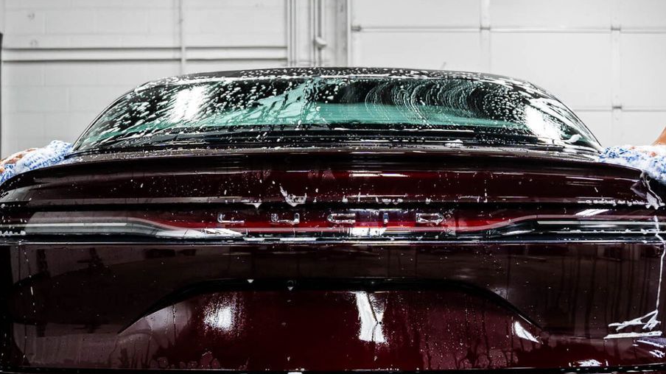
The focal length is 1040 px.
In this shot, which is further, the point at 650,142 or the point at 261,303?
the point at 650,142

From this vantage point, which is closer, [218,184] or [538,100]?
[218,184]

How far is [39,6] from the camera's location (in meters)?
9.26

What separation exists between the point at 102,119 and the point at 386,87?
2.70ft

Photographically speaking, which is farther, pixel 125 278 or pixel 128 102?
pixel 128 102

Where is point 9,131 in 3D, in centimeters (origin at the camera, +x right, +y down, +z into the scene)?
(-288, -49, 926)

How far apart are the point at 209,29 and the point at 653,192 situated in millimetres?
7511

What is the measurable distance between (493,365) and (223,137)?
3.09 ft

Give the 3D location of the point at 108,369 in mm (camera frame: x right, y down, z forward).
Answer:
(-423, 344, 1945)

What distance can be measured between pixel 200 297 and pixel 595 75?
7823mm

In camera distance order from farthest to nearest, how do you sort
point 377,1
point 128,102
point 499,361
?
point 377,1, point 128,102, point 499,361

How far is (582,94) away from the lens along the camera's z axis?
921 centimetres

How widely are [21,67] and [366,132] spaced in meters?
7.38

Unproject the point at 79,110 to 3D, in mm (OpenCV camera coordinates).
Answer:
(-2251, -676, 9259)

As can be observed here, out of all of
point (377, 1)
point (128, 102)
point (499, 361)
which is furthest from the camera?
point (377, 1)

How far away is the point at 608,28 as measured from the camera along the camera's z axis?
30.4 ft

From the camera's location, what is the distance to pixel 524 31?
30.3 feet

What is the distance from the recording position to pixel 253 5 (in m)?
9.27

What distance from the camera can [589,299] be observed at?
1947 millimetres

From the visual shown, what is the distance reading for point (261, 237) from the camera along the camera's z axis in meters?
1.94

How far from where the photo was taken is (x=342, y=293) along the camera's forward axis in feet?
6.34

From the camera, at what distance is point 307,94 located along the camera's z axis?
288 centimetres

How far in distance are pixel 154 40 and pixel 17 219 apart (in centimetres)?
735
